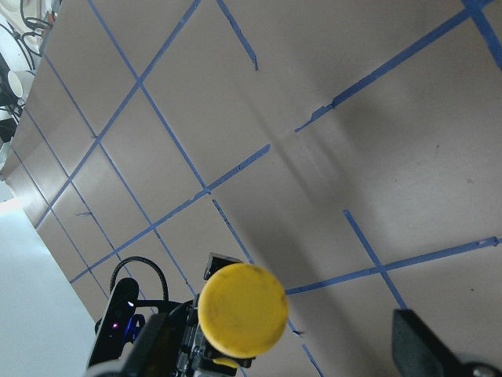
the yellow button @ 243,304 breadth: 5.9 cm
